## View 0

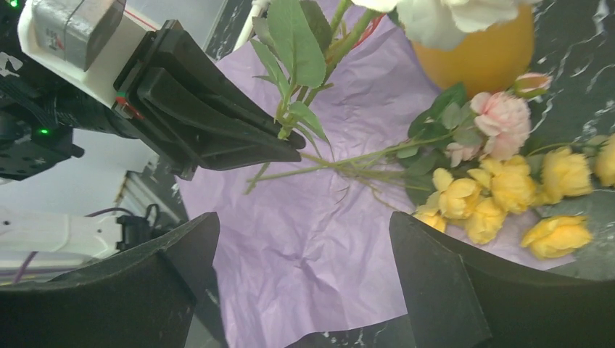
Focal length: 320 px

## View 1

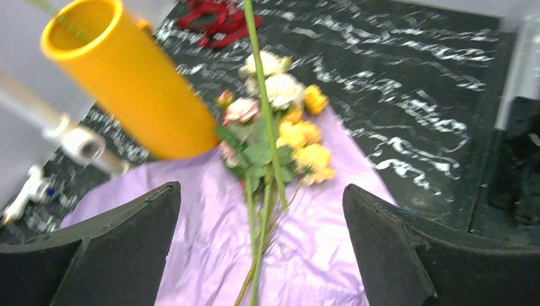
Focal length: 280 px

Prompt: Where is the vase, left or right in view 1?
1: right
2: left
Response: 2

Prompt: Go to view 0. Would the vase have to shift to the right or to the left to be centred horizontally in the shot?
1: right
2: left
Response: 2

